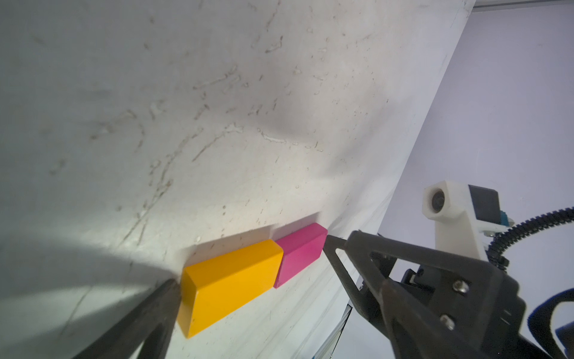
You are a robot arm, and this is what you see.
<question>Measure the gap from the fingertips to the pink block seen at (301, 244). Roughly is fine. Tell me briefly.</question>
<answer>2 in, roughly.</answer>
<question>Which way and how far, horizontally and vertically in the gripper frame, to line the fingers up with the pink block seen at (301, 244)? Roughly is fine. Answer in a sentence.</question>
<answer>The sideways and vertical offset from the gripper's axis to the pink block seen at (301, 244) is 1 in to the right and 1 in down.</answer>
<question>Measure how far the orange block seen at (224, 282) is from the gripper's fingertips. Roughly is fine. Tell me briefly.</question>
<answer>Around 1 in to the orange block seen at (224, 282).</answer>
